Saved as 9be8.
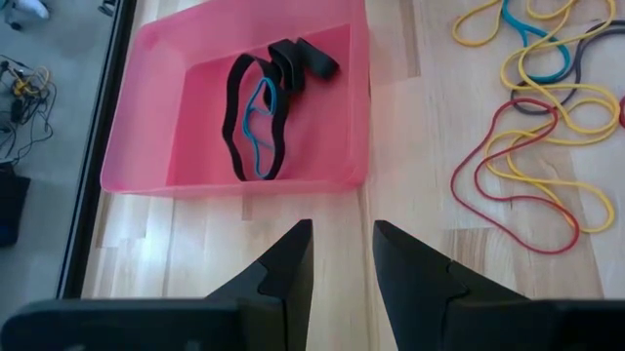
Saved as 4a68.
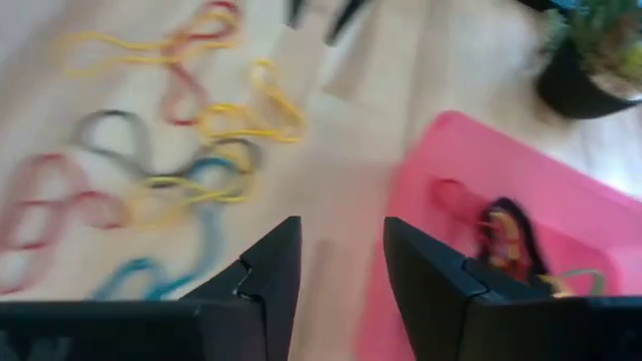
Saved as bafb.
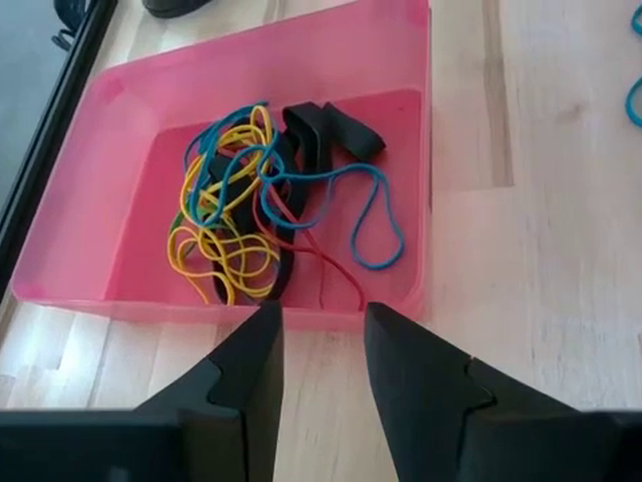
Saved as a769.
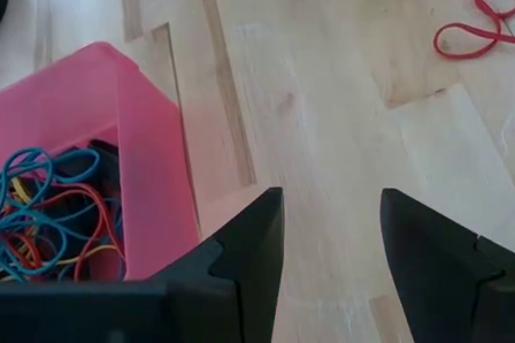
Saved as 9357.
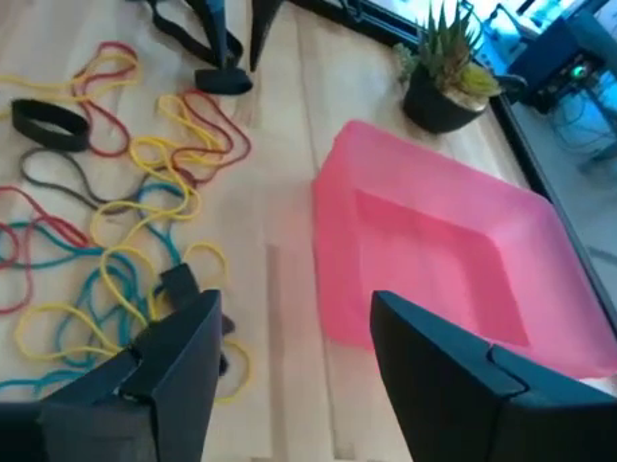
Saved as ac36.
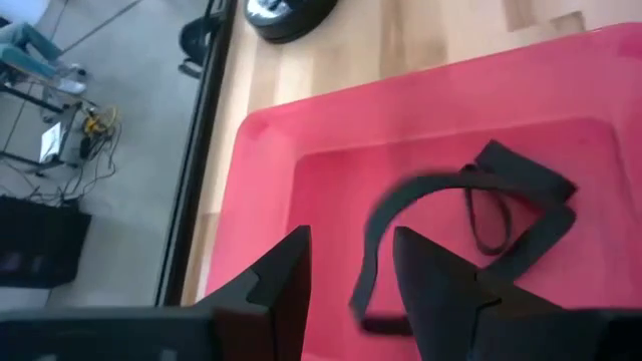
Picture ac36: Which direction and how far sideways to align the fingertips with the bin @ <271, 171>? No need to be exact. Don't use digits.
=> Left by six centimetres
